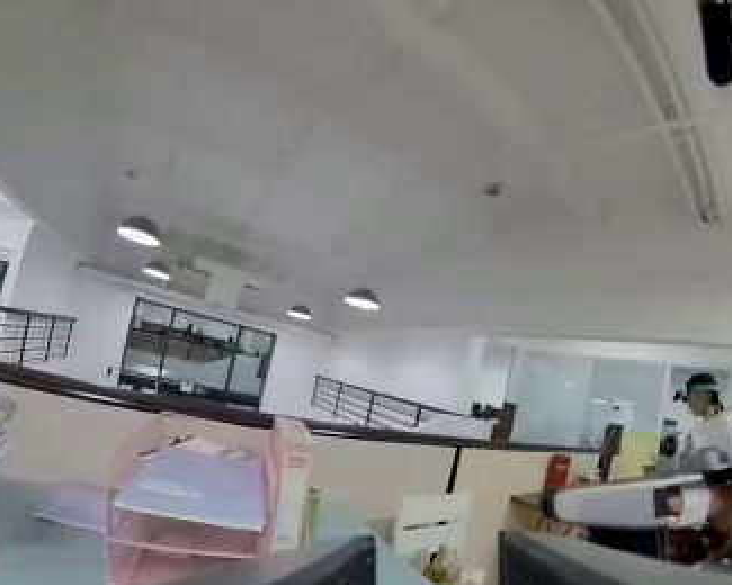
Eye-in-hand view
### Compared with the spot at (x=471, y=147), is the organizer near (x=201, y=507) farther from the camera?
No

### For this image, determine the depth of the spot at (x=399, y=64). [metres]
2.647 m or so.

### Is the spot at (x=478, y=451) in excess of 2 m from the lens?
No

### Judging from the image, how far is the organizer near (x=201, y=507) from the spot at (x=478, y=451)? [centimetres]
Looks like 135.9 cm.

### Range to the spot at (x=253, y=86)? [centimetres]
About 313.2 cm from the camera.

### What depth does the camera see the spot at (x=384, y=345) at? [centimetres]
Maybe 631.8 cm.

